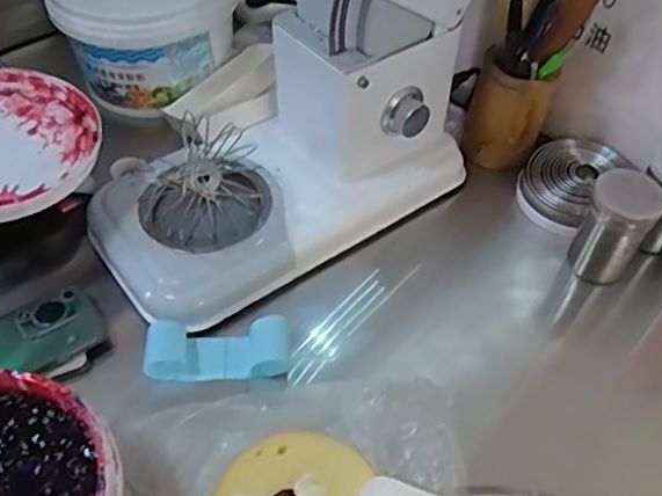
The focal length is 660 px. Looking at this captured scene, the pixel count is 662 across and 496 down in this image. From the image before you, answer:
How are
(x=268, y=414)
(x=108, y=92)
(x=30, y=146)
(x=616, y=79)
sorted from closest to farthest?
(x=268, y=414) → (x=30, y=146) → (x=616, y=79) → (x=108, y=92)

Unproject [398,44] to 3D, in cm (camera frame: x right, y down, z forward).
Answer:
(6.6, -20.1, 65.0)

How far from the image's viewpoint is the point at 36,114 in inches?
26.91

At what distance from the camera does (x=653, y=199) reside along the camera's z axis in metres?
0.65

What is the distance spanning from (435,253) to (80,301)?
0.58 meters

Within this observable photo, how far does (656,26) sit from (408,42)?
25.7cm

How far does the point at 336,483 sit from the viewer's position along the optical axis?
21.14 inches

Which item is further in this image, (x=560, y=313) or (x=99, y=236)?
(x=560, y=313)

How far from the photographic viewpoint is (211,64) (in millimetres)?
853

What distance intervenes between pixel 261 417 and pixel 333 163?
28.8 centimetres

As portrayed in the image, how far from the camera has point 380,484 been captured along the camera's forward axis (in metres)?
0.42

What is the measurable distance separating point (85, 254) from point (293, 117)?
11.73 inches

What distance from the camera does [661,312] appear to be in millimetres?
789

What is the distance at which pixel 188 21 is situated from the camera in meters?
0.79

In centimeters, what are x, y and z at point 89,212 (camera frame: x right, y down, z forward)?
(-26.4, -3.9, 72.5)

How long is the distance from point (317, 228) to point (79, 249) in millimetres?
294

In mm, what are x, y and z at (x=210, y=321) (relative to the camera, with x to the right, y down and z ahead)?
(-118, 72, 648)

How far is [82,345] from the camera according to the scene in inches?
24.56

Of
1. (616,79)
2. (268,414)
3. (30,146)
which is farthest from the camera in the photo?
(616,79)

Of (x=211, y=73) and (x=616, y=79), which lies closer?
(x=616, y=79)

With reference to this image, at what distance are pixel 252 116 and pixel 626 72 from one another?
424mm

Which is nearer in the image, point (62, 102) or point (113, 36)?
point (62, 102)

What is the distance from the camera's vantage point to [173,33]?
79.0 centimetres
